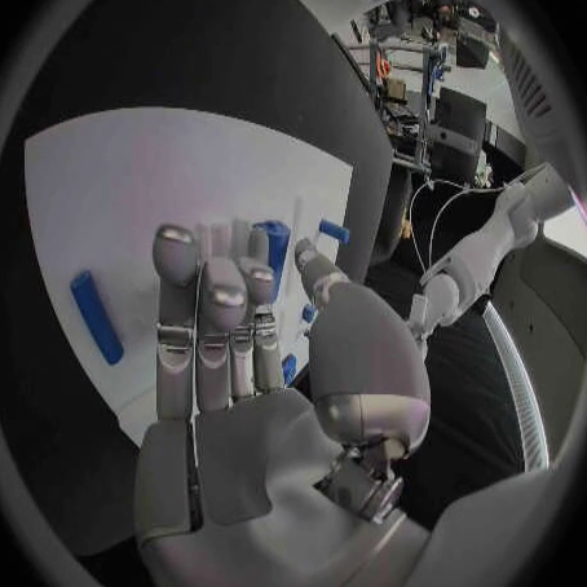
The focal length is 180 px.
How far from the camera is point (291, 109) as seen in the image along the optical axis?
5.43 inches

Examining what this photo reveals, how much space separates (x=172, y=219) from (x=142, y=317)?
62 mm

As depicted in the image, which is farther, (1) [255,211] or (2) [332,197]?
(2) [332,197]

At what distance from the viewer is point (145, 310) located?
97 mm

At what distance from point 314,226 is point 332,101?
0.147 m

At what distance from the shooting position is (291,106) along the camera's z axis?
5.37 inches

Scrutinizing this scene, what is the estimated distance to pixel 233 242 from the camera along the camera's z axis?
0.141 m

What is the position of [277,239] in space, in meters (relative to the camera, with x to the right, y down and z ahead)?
(-0.013, -0.036, 0.142)

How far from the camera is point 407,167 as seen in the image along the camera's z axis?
879 millimetres

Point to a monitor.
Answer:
(462, 117)

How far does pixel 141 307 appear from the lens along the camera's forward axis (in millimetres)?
94

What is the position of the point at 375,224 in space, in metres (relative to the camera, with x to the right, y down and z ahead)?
(0.299, -0.198, 0.572)

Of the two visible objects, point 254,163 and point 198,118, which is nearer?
point 198,118

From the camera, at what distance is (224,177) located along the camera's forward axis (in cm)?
11.3

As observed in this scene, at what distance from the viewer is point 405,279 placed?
2.182 m

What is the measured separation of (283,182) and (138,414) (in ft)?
0.772

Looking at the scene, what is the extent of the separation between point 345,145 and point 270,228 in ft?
0.673

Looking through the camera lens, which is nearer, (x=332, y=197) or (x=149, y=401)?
(x=149, y=401)
